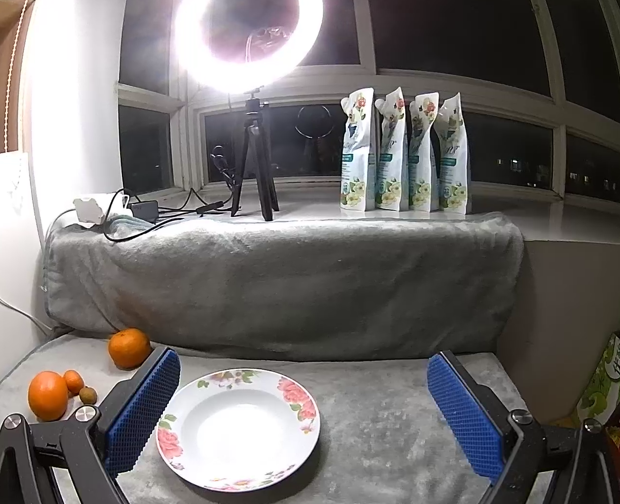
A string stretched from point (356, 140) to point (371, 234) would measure 22.0 centimeters.
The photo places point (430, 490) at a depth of 19.9 centimeters.
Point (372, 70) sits 94.9 centimeters from the camera.
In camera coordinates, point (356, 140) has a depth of 50.4 centimeters.
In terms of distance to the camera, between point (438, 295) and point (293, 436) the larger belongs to point (438, 295).
